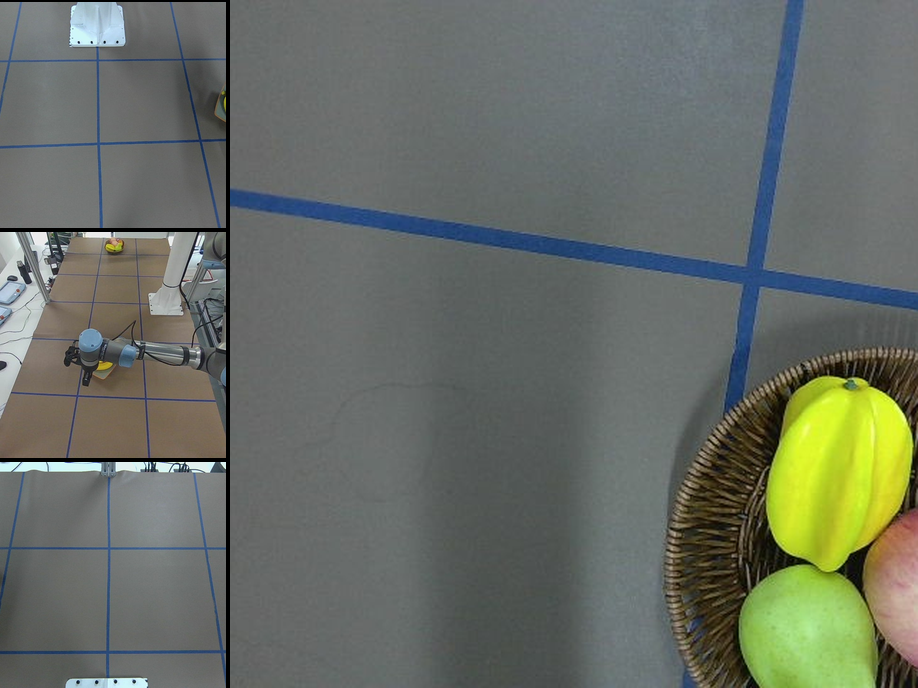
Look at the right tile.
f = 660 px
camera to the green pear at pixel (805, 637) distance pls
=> roughly 328 millimeters
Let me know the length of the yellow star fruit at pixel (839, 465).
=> roughly 100 millimeters
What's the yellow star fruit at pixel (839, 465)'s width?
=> roughly 71 millimeters
